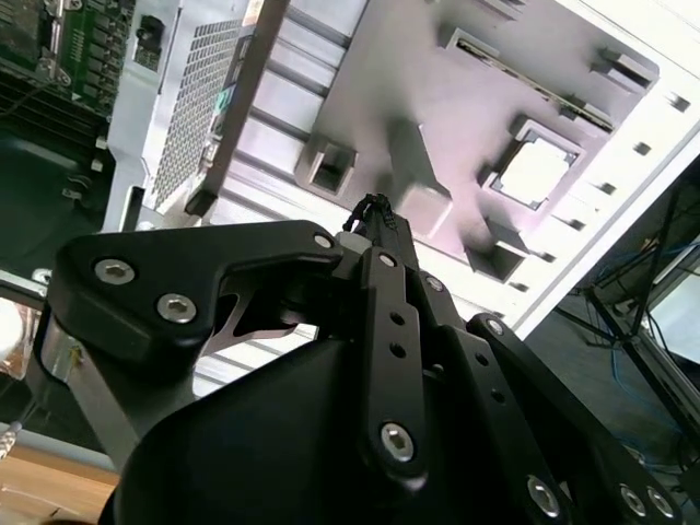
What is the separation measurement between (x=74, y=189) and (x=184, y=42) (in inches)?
8.23

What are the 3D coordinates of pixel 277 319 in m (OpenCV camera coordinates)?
(-0.019, 0.016, 0.113)

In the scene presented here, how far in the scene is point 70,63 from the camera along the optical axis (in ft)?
1.044

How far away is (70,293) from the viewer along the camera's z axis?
0.236ft

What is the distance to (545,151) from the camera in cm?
33.8

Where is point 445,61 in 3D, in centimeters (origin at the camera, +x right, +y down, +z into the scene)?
(7.2, -14.7, 32.1)

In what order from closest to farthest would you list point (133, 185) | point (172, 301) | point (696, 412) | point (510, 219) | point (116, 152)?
point (172, 301)
point (116, 152)
point (133, 185)
point (510, 219)
point (696, 412)

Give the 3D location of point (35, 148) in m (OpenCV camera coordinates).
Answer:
(-0.257, -0.091, 0.351)

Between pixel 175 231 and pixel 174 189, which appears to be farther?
pixel 174 189

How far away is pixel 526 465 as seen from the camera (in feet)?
0.237

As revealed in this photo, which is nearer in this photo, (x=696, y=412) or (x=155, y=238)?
(x=155, y=238)

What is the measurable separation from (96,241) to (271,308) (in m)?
0.045

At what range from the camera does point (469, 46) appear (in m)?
0.295

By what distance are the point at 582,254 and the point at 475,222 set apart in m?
0.115

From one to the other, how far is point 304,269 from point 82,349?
52 mm

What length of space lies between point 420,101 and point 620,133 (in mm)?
168

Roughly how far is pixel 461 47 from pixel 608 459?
28.1 cm

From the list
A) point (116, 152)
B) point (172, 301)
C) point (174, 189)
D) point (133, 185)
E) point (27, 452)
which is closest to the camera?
point (172, 301)

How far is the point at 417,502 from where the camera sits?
2.58 inches

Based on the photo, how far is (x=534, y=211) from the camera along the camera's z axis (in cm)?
38.0

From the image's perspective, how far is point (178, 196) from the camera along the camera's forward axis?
0.302 meters

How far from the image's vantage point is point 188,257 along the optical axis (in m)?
0.089

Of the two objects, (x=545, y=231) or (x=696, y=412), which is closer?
(x=545, y=231)
